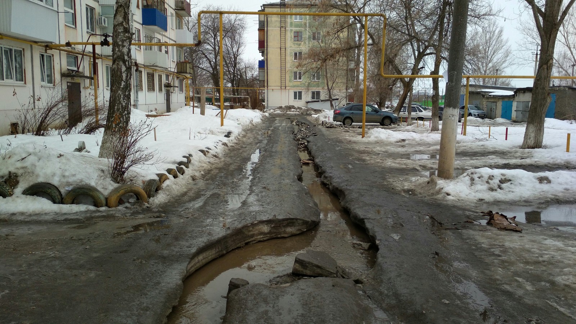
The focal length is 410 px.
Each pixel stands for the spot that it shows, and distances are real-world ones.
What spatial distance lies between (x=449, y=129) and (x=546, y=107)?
618cm

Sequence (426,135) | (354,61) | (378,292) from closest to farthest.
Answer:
(378,292)
(426,135)
(354,61)

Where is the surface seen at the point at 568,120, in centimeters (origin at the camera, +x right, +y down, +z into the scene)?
(1945, -289, 2870)

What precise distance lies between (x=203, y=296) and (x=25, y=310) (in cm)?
162

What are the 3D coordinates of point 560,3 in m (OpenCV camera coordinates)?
(8.12, -4.72, 12.31)

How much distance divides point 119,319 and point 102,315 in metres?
0.16

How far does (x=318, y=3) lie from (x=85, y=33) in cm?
1411

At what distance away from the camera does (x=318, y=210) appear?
750 centimetres

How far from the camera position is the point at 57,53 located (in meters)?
17.9

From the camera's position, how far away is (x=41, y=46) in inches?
653

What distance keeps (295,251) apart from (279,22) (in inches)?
2187

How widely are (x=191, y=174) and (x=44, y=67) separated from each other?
11646mm

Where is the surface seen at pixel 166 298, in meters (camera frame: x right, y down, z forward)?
(-1.14, 1.29, 3.89)

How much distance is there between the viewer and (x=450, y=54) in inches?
353

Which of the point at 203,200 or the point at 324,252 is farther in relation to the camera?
the point at 203,200

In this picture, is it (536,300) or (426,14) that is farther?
(426,14)

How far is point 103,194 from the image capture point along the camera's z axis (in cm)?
690

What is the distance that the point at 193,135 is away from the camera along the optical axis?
50.6ft

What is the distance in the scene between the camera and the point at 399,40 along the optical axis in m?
23.2

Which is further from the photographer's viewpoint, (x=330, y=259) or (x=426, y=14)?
(x=426, y=14)

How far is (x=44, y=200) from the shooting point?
6551 millimetres

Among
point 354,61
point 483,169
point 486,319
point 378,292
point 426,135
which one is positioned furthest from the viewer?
point 354,61

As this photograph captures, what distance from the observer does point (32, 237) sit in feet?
17.4
